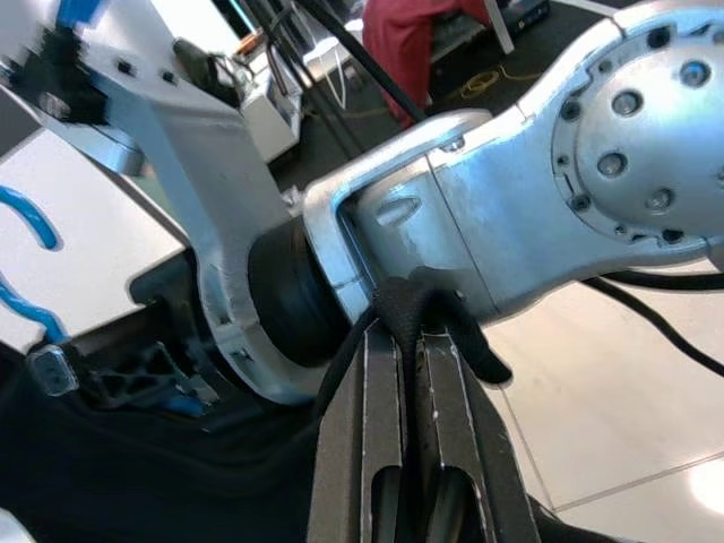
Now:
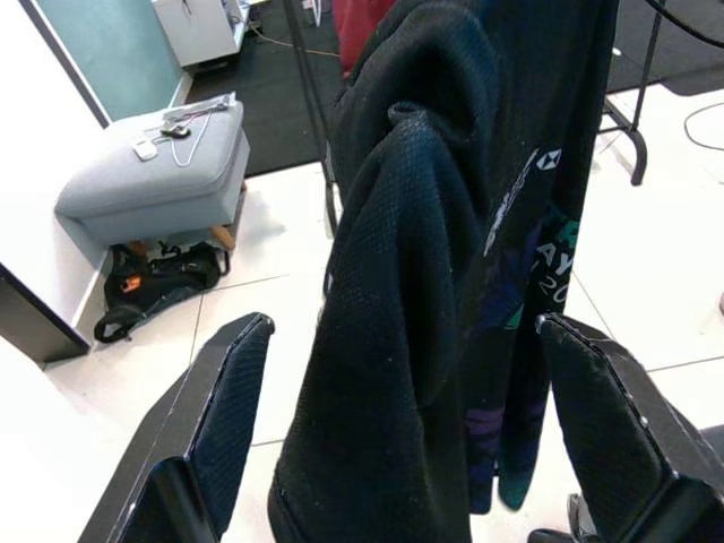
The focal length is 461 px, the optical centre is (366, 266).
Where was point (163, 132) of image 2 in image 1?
hidden
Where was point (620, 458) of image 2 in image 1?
on the gripper
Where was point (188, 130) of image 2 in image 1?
hidden
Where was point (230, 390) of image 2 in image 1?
on the gripper
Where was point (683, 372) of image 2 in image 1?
out of view
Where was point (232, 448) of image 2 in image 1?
on the gripper
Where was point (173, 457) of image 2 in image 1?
on the gripper
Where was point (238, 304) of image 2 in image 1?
hidden
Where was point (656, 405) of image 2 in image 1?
on the gripper
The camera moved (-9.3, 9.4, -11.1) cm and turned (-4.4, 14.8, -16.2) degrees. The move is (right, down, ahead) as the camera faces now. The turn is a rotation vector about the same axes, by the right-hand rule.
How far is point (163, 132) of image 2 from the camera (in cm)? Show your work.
In image 1: hidden, so can't triangulate
Depth ~ 144.0 cm
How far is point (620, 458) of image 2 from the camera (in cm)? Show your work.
In image 1: it moves with the camera, so can't triangulate
Depth ~ 7.6 cm
